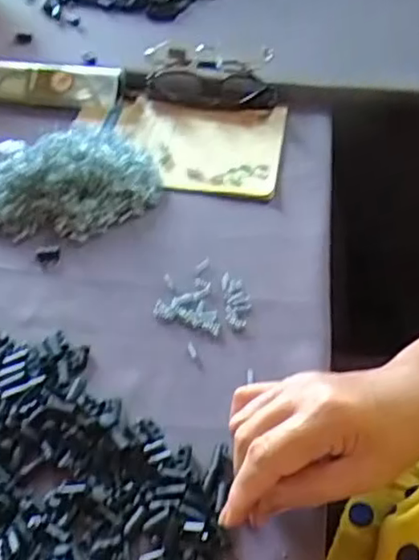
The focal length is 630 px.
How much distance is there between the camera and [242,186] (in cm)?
57.6

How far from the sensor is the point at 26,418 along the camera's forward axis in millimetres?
412

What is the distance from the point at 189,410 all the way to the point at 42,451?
0.324 feet

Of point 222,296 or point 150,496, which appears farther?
point 222,296

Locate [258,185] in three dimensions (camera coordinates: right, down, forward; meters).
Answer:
(0.045, -0.086, 0.575)

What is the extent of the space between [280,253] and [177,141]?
0.17 meters

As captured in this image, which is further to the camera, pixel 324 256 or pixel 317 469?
pixel 324 256

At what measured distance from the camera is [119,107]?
67.6cm

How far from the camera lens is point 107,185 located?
55.6 centimetres

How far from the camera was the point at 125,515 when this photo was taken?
37.3 cm

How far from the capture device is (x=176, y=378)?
17.45 inches

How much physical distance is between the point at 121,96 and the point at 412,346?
42.0 cm

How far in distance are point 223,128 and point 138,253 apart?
0.19 m

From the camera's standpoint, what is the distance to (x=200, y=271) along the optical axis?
0.51 metres

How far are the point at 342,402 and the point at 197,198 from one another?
0.938ft

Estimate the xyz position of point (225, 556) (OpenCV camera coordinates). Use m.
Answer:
(0.009, 0.159, 0.359)

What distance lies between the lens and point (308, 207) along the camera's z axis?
56.2 centimetres

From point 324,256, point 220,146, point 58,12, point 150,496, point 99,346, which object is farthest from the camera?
point 58,12

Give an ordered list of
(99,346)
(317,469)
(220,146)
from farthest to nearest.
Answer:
(220,146) → (99,346) → (317,469)

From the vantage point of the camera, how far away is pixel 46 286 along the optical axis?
1.645ft

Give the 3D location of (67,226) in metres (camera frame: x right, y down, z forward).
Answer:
(-0.122, -0.046, 0.538)

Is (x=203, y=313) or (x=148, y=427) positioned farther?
(x=203, y=313)

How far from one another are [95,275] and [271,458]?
242mm
